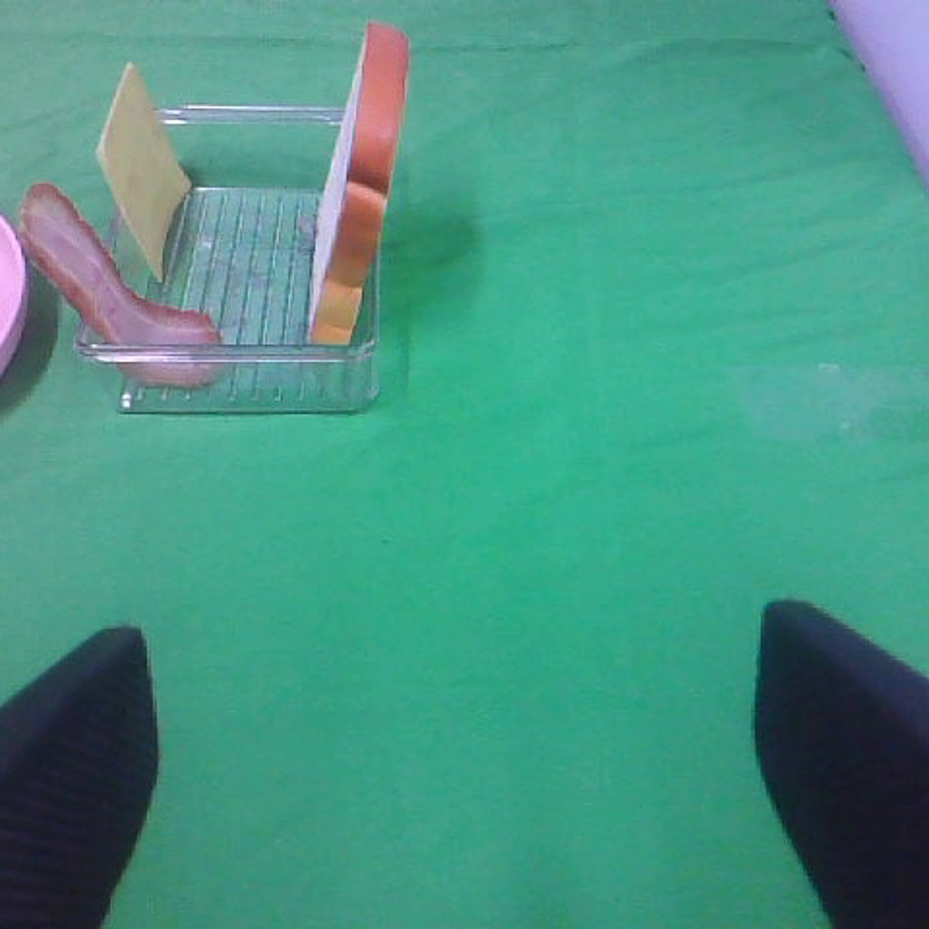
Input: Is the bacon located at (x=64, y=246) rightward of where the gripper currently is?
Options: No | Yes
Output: No
